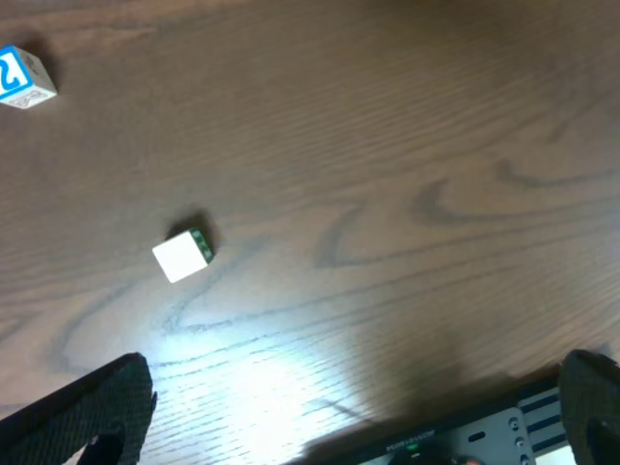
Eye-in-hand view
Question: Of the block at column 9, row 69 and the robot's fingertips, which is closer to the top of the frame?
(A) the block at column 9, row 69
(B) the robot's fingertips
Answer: (A) the block at column 9, row 69

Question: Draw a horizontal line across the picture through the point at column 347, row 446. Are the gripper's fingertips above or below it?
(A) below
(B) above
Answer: (B) above

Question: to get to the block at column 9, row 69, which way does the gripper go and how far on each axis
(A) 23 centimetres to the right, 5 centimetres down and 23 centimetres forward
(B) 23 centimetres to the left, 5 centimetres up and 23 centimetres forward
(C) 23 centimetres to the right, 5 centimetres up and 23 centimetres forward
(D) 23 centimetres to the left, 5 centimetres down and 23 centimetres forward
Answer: (B) 23 centimetres to the left, 5 centimetres up and 23 centimetres forward

